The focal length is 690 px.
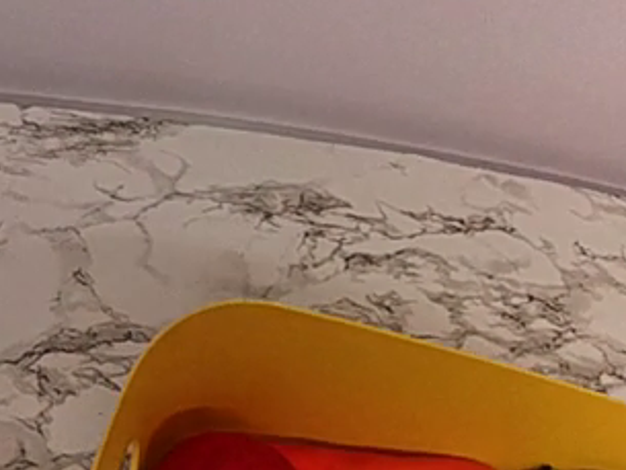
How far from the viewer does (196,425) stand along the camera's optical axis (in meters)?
0.327

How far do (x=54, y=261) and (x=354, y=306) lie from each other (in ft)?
0.642

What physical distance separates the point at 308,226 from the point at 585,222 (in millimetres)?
265

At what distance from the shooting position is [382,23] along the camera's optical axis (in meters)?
0.503

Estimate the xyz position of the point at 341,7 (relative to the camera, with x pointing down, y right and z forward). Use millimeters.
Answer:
(-166, 19, 489)

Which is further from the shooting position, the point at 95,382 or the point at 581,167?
the point at 581,167

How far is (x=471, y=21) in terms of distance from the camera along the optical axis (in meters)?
0.506

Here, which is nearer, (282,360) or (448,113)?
(282,360)

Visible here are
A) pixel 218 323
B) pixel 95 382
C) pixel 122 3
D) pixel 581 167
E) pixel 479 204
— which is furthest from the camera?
pixel 581 167

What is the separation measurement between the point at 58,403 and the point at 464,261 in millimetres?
306

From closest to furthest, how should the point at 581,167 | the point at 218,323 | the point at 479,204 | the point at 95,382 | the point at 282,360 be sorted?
the point at 218,323
the point at 282,360
the point at 95,382
the point at 479,204
the point at 581,167

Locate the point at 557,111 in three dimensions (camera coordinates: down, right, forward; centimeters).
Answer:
(-11.2, 21.3, 58.0)

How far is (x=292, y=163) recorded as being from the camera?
0.524 metres

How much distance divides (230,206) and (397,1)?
19.1 cm

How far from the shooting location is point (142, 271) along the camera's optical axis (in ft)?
1.398

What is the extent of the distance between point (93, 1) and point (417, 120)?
0.280 m

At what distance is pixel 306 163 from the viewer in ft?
1.735

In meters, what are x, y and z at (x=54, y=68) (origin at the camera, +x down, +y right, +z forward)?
(-0.128, -0.199, 0.499)

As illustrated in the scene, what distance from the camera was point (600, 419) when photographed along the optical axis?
1.052 ft

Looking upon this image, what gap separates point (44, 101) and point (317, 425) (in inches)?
13.05

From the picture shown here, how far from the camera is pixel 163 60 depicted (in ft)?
1.672

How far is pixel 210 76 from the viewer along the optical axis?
1.724ft

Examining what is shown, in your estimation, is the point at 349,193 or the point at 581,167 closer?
the point at 349,193
